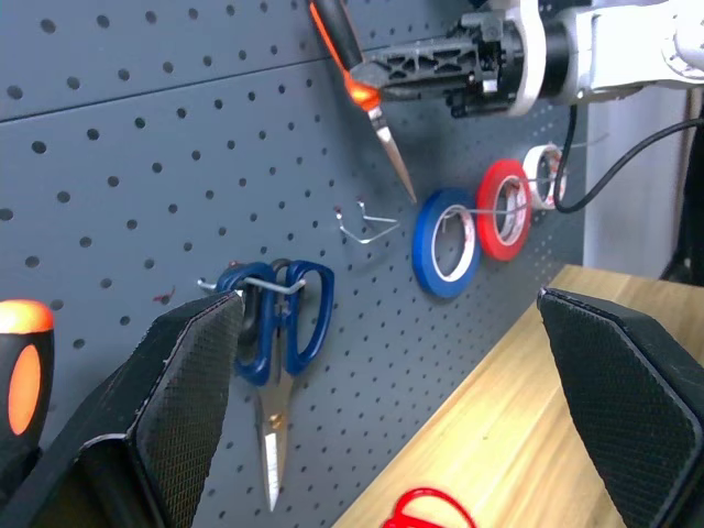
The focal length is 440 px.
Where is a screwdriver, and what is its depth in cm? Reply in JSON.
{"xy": [370, 98], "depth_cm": 27.7}
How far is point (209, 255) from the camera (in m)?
0.28
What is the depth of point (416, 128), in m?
0.38
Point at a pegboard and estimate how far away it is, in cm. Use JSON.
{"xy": [152, 178], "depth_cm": 24.2}
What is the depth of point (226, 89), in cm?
26.3
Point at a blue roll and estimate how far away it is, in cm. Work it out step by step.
Location: (448, 202)
Endpoints: (446, 189), (446, 297)
Span in pixels = 297 - 189 = 108 px
Physical span ≈ 10.8 cm
Depth = focal length · physical span / span in pixels = 440 · 10.8 / 108 = 44.0 cm
